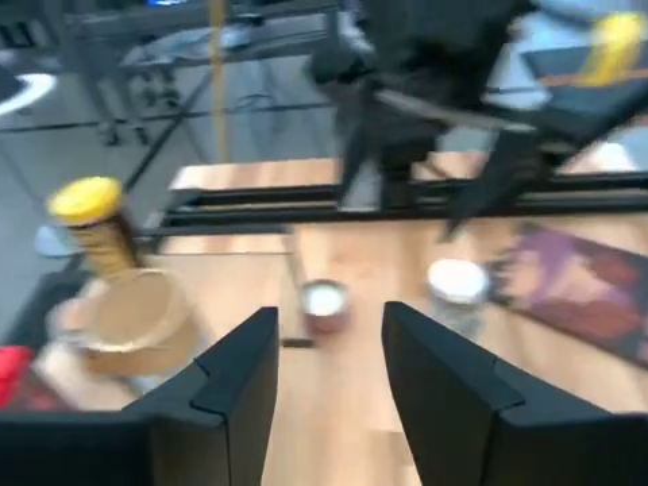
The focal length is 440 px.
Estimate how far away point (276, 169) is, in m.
0.801
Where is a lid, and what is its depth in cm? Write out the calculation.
Position in the image: (85, 201)
Edge pixels: (50, 201), (120, 201)
Size in the image = 120 − 50 = 70 px
Real size ≈ 5.2 cm
Distance = focal length × real size / size in the image = 440 × 5.2 / 70 = 32.7 cm
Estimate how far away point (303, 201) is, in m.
0.709
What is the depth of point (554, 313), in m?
0.485
